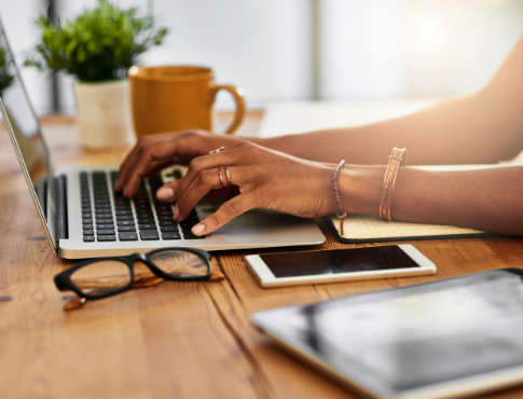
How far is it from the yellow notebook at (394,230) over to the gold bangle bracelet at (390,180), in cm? 4 cm.
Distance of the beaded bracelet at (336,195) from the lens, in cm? 72 cm.
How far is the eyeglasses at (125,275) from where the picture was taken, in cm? 61 cm.
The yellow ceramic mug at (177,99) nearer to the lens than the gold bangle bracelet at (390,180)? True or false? False.
